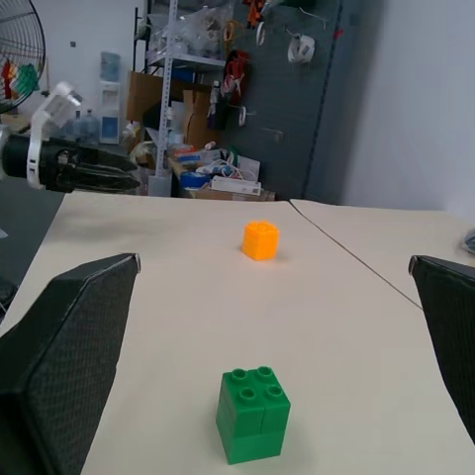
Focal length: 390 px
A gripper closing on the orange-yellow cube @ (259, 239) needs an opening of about 43 millimetres.
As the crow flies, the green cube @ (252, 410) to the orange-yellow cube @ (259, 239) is 280 millimetres.
